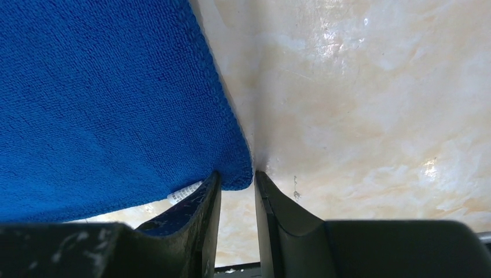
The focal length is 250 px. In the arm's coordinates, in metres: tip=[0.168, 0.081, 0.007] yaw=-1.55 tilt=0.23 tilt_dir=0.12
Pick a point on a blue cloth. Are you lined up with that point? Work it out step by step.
Blue cloth: at (120, 130)
Where the gripper would land: (239, 175)
Error right in the image ≈ -0.059 m
Error up in the image ≈ 0.034 m
Image right, in the arm's axes = (cos(yaw), sin(yaw)) = (cos(-1.55), sin(-1.55)) = (0.021, -1.000)
Image up, in the arm's axes = (-sin(yaw), cos(yaw)) = (1.000, 0.021)
Move = error right * image right + error up * image up = -0.059 * (0.021, -1.000) + 0.034 * (1.000, 0.021) = (0.033, 0.060) m
New position = tip + move = (0.168, 0.081) + (0.033, 0.060) = (0.201, 0.141) m
Distance to move = sqrt(0.033^2 + 0.060^2) = 0.068 m
Lined up (within 0.02 m)? 0.068 >= 0.02, so no
